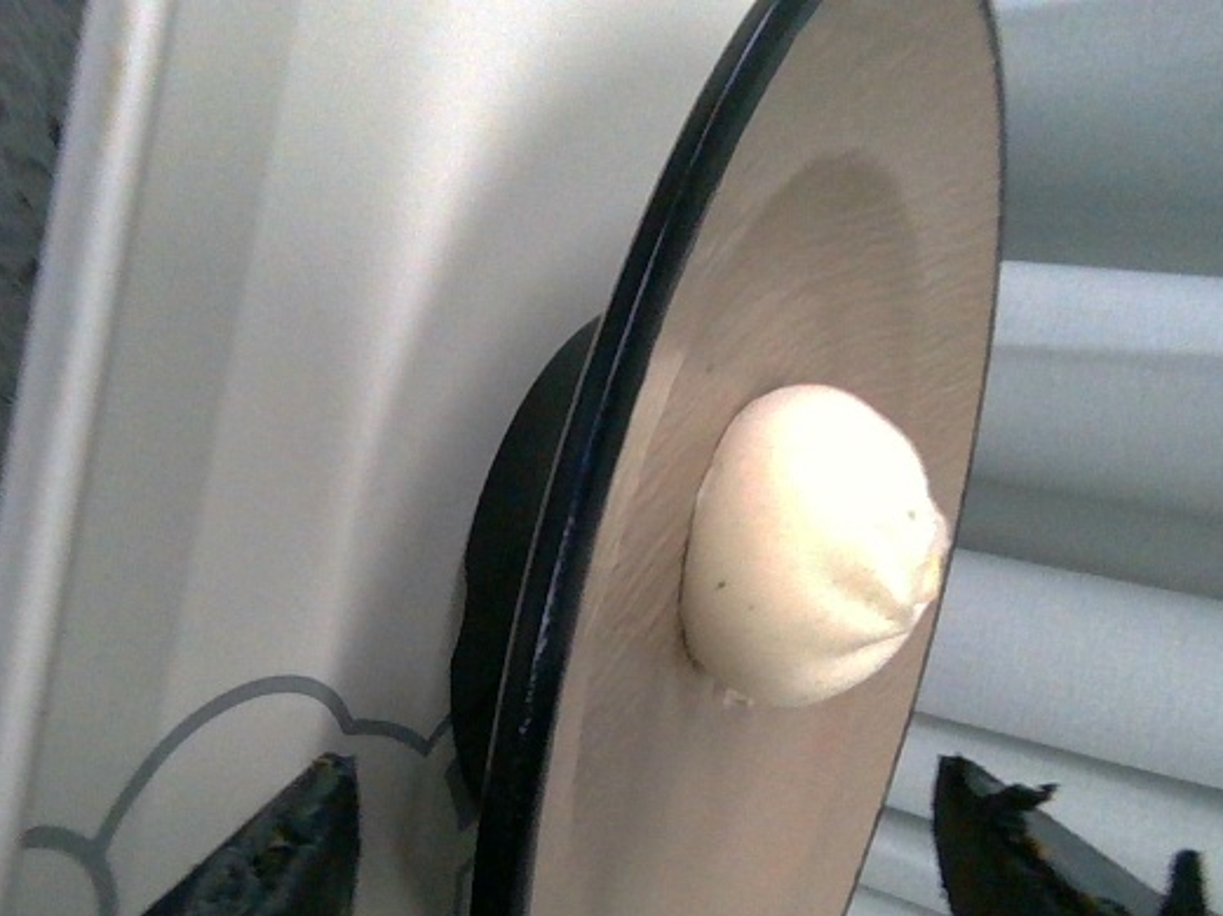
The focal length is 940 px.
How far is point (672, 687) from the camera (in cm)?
16.6
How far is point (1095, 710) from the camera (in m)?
0.307
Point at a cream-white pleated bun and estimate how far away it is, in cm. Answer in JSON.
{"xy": [818, 534], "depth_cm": 14.8}
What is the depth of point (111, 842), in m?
0.099
